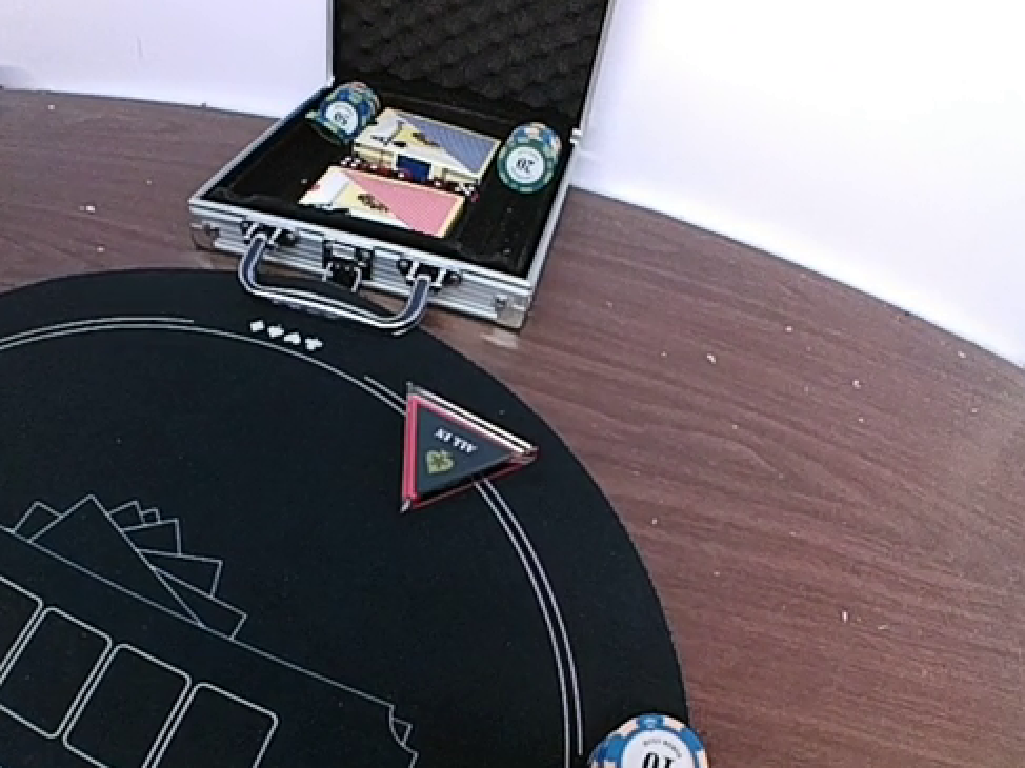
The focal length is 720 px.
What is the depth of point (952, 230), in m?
0.444
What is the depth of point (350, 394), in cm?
33.7
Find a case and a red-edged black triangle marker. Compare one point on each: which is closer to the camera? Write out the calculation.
Case: pixel (487, 57), depth ~ 45.8 cm
Red-edged black triangle marker: pixel (455, 447), depth ~ 31.9 cm
Compare the depths: 31.9 < 45.8
Closer to the camera: red-edged black triangle marker
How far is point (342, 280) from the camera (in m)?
0.381
